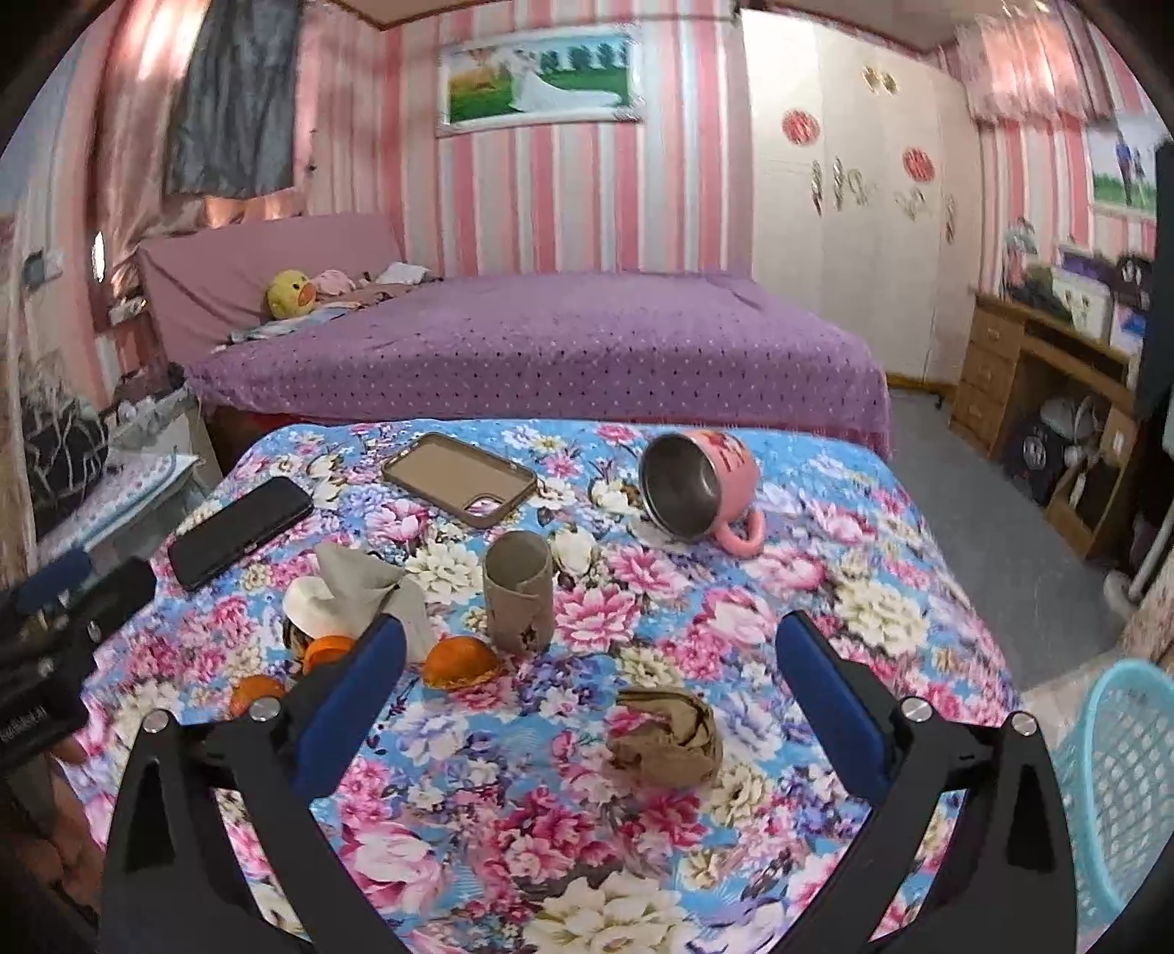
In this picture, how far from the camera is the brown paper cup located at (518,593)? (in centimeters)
21.0

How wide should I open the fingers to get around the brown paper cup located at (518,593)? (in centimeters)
3.5

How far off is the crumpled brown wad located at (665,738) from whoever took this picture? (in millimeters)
161

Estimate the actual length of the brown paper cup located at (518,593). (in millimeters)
71

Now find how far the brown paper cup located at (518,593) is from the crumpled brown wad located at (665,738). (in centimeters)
9.6

